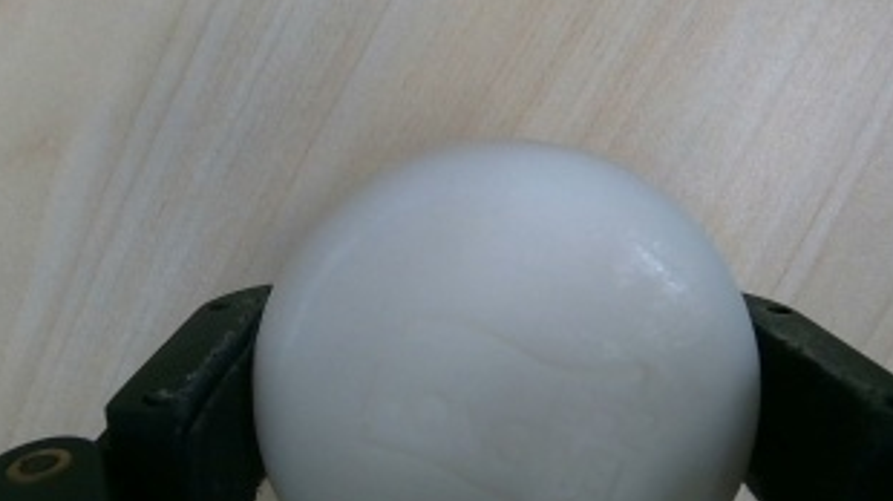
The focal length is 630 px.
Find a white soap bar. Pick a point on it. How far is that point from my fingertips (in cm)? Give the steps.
Where the fingertips would meet: pixel (488, 329), depth ~ 11.4 cm
White soap bar: pixel (505, 387), depth ~ 7.1 cm
Ahead = object depth - fingertip depth = 7.1 - 11.4 = -4.3 cm
Right of the fingertips ~ -0.2 cm
Down from the fingertips ~ 0.4 cm
Total distance = sqrt(ahead**2 + right**2 + down**2) = sqrt((-4.3)**2 + (-0.2)**2 + 0.4**2) = 4.3 cm
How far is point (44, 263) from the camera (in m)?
0.137
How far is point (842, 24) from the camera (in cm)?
13.3
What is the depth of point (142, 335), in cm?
13.8
